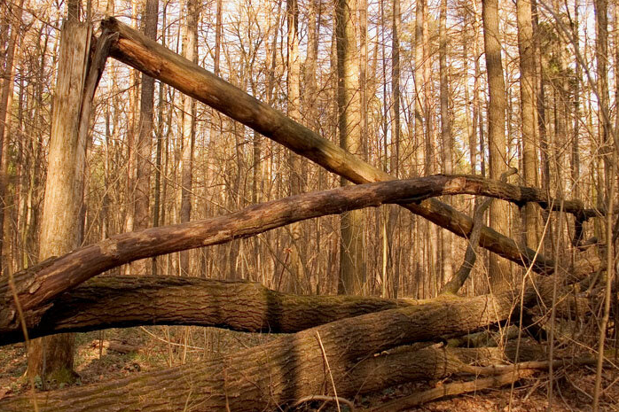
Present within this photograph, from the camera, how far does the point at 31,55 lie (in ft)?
31.0

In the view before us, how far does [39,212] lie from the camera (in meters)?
10.9

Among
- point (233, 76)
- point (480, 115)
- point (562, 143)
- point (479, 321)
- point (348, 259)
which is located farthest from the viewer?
point (480, 115)

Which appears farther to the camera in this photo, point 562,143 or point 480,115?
point 480,115

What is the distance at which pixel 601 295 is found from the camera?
525cm

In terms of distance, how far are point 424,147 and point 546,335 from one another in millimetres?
10848

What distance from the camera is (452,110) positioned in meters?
18.9

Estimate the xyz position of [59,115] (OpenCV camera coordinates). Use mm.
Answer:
(-2368, -859, 4773)

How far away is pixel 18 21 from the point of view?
8.56 m

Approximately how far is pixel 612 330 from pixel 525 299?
1.38 m

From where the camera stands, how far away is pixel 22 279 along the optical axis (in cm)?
359

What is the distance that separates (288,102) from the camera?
9.82 metres

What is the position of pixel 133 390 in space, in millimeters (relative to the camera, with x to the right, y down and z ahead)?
(-1216, 1275, 3469)

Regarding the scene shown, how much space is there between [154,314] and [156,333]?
529 centimetres

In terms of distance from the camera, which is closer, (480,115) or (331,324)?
(331,324)

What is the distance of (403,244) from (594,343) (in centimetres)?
785

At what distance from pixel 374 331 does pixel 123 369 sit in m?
4.19

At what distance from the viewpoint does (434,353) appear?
5144 mm

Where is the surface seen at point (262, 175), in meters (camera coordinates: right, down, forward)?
(-1.44, -0.92, 15.17)

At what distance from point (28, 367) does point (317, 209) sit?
3.43 metres

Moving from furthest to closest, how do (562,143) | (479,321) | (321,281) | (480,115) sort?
(480,115), (321,281), (479,321), (562,143)

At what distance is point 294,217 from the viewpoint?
4.78 metres

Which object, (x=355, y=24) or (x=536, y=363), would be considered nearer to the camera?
(x=536, y=363)
